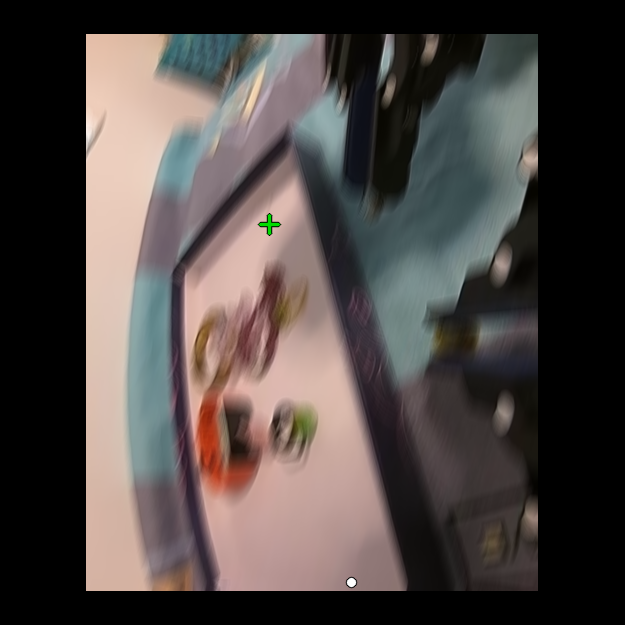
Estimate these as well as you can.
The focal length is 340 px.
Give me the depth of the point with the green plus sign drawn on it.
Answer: approx. 265 mm
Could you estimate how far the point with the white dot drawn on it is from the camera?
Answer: approx. 135 mm
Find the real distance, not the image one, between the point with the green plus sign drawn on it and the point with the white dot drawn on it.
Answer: approx. 251 mm
